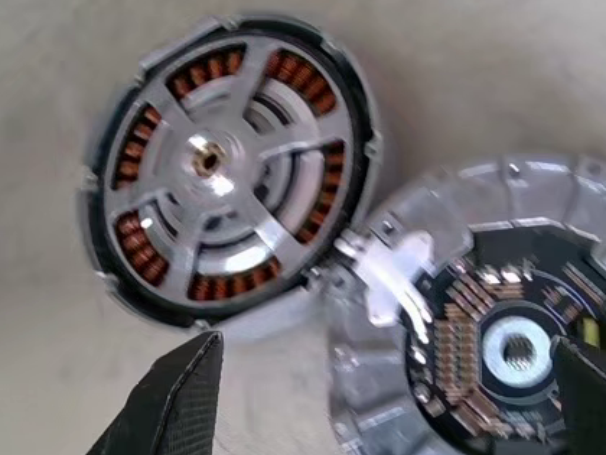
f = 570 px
(1) how about the point at [323, 175], is it farther than 2in from the camera
Return a boolean.
Solution: true
(2) Tell me the distance from the camera to the point at [413, 139].
Solution: 6.9in
(3) How far away from the viewer does the point at [215, 71] sit?
Solution: 6.8in
(4) distance camera the point at [459, 335]
Solution: 5.1in
(5) How far off is the point at [521, 52] from whoever took this picture?
Solution: 6.8in
(6) What's the depth of the point at [186, 139] in this frame?
Solution: 6.5in
(7) What distance is the point at [243, 269] from the camera at?
Solution: 6.0in
